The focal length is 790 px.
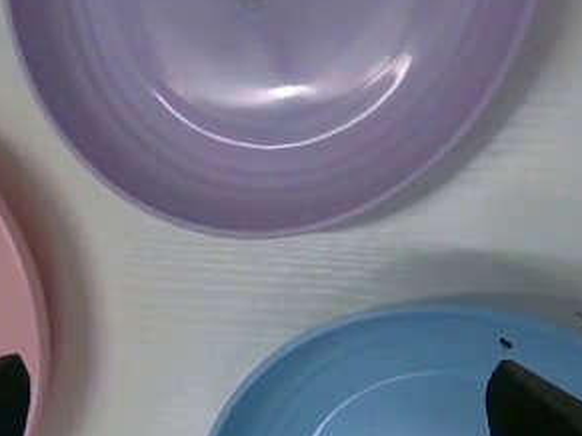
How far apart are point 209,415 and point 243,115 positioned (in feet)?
0.40

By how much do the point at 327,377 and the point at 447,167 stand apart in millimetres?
87

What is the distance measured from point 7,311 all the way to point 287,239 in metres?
0.14

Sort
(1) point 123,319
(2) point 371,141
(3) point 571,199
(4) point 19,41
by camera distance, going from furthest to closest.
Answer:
1. (1) point 123,319
2. (4) point 19,41
3. (2) point 371,141
4. (3) point 571,199

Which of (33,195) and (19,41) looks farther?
(33,195)

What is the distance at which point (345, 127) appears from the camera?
0.28 m

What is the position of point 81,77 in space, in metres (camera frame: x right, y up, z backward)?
(-0.085, 0.057, -0.321)

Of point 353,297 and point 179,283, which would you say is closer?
point 353,297

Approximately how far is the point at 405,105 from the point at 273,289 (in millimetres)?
85

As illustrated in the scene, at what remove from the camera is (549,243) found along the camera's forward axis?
0.862 feet

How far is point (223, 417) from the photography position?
0.29m

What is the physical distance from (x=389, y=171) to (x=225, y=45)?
0.08 metres

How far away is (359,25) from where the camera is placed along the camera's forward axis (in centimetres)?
27.9

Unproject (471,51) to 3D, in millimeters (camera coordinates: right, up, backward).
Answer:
(60, 55, -266)

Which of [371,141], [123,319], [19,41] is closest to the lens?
[371,141]

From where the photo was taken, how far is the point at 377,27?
0.907ft

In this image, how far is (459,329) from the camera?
26.3 cm

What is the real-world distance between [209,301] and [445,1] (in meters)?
0.14

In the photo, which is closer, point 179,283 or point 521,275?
point 521,275

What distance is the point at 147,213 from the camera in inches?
12.62

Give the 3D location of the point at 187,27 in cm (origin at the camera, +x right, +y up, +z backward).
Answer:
(-4.0, 7.2, -30.4)

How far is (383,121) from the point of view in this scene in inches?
11.00

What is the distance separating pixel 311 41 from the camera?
11.26 inches
